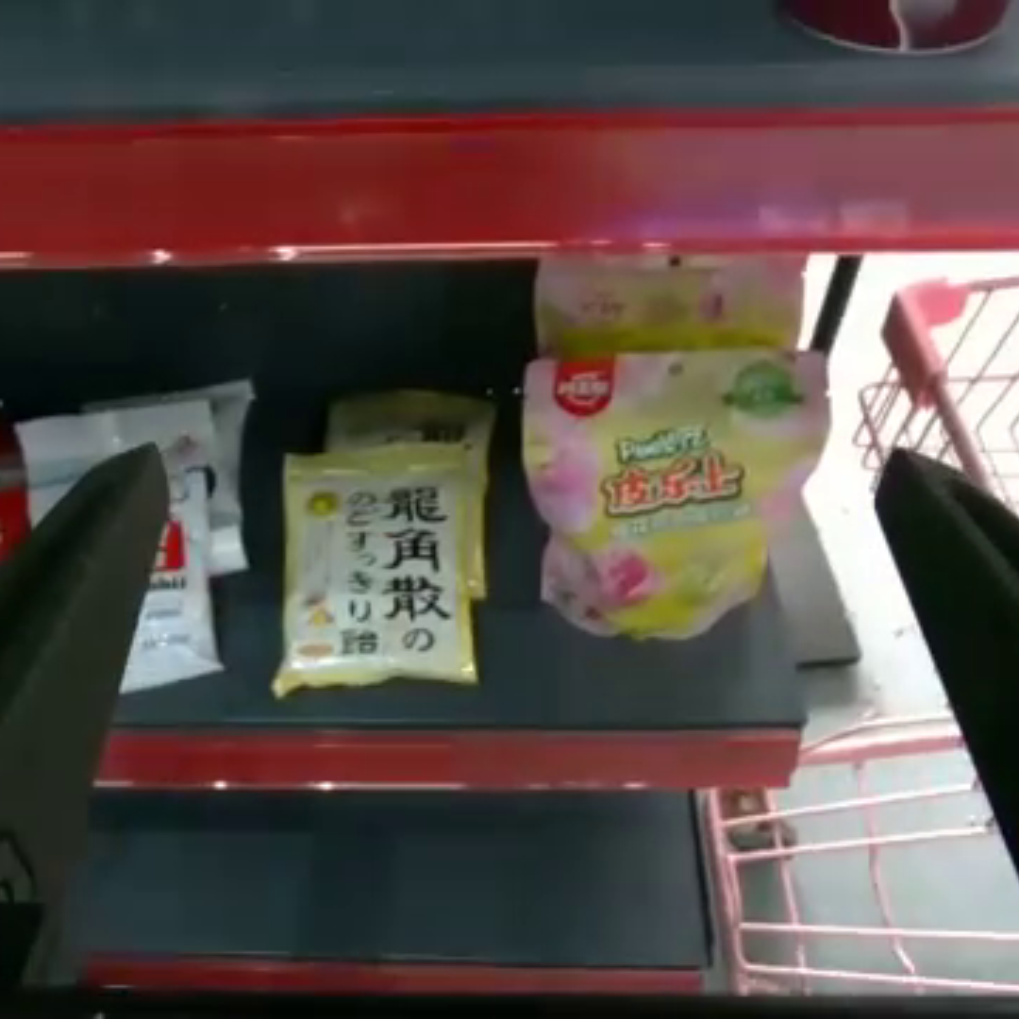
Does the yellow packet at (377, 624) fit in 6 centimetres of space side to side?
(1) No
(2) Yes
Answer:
1
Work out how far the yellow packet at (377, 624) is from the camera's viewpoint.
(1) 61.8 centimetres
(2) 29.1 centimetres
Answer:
1
